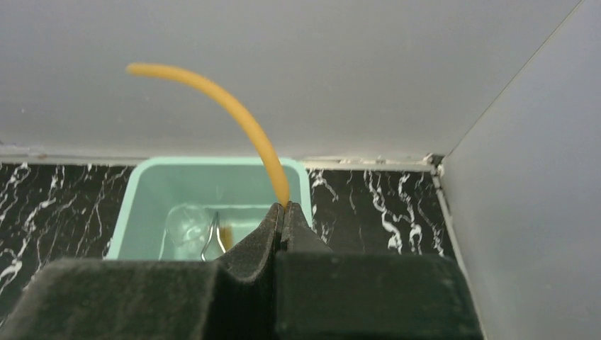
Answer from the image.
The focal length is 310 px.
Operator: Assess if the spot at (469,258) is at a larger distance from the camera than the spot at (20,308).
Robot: yes
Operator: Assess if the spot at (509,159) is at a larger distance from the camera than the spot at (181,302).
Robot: yes
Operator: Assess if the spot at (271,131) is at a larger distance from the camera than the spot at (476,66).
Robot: yes
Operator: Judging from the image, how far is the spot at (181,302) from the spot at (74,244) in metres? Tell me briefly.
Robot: Looks like 0.542 m.
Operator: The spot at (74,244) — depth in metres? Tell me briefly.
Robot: 0.454 m or so.
